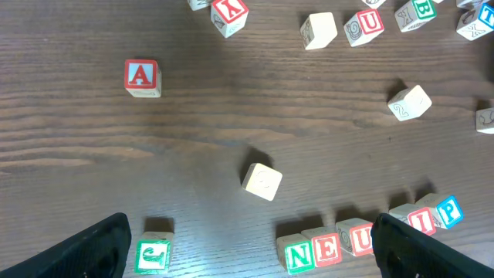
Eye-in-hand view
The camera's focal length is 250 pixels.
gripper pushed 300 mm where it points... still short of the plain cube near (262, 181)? No
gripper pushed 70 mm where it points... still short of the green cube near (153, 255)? Yes
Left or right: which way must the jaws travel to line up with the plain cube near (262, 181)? Right
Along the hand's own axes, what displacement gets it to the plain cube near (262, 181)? Right by 15 mm; down by 79 mm; forward by 141 mm
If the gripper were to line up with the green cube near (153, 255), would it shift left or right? Left
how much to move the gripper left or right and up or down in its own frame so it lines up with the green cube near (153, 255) Left by 88 mm; down by 125 mm
